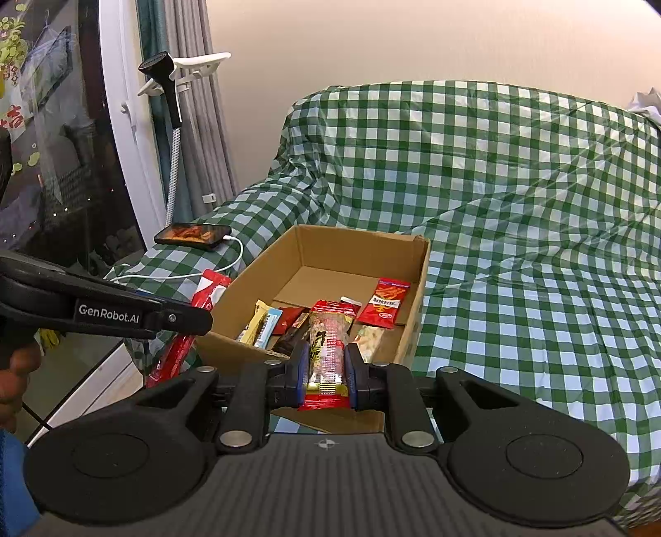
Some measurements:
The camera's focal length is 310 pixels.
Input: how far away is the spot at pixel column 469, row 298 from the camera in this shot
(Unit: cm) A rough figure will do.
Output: The camera is 59 cm from the spot at pixel column 469, row 298.
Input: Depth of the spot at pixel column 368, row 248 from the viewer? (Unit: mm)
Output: Around 612 mm.
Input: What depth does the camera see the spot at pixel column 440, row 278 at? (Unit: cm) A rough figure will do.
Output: 66 cm or so.
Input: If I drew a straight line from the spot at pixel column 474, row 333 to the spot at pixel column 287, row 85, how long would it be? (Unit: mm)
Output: Roughly 985 mm.
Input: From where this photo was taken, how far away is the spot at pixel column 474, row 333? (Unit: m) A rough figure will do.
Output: Approximately 0.51 m.
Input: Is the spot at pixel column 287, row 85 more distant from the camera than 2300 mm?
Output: No.
